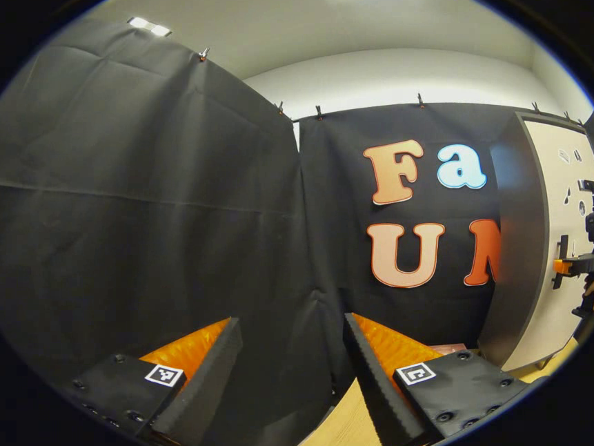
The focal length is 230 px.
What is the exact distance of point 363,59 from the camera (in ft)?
4.732

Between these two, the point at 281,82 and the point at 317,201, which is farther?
the point at 281,82

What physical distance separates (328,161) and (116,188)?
0.959m

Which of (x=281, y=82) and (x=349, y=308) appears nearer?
(x=349, y=308)

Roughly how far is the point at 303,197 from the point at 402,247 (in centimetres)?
53.4

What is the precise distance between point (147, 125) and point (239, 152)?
34.6 cm

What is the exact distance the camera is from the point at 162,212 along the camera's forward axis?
436 mm

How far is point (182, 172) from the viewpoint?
48.9 cm

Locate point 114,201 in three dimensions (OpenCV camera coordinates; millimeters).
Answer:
(-363, -47, 328)

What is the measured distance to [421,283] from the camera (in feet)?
2.717

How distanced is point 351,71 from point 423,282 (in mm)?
1948

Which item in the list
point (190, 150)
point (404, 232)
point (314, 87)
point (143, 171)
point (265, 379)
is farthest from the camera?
point (314, 87)

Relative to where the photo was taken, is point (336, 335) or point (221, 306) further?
point (336, 335)

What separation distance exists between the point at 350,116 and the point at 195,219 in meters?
1.008

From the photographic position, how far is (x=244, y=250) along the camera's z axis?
679 millimetres

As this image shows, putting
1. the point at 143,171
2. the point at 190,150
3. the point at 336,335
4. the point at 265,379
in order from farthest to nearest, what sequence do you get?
the point at 336,335, the point at 265,379, the point at 190,150, the point at 143,171

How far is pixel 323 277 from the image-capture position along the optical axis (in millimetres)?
1014

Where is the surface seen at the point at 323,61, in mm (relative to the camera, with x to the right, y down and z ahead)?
(280, -1808, 1621)

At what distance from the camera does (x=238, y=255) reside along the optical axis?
2.142ft

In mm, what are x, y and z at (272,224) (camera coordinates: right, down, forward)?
(-93, 8, 823)

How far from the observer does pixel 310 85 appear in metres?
1.681

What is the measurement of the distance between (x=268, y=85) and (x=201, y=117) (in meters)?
1.928

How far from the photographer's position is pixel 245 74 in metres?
1.980
